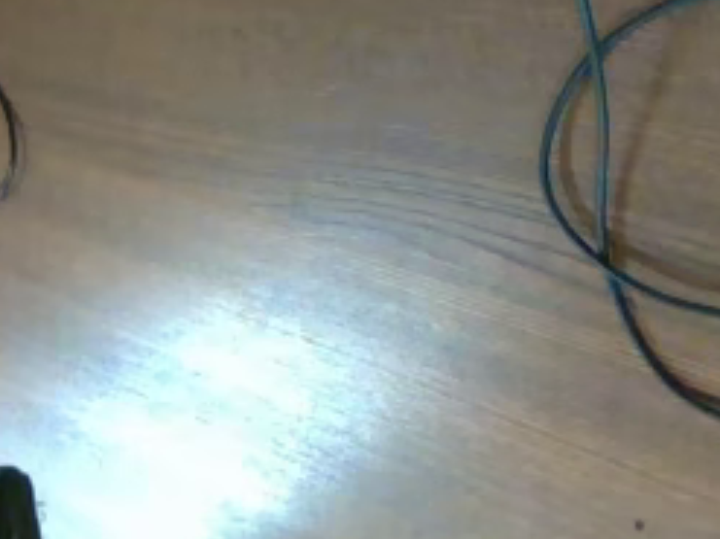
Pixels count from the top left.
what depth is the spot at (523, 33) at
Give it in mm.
380
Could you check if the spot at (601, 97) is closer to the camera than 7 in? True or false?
False
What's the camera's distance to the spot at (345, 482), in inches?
19.3
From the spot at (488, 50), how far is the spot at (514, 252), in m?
0.087
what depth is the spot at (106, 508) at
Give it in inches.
24.2
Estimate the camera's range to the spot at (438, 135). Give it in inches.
16.3
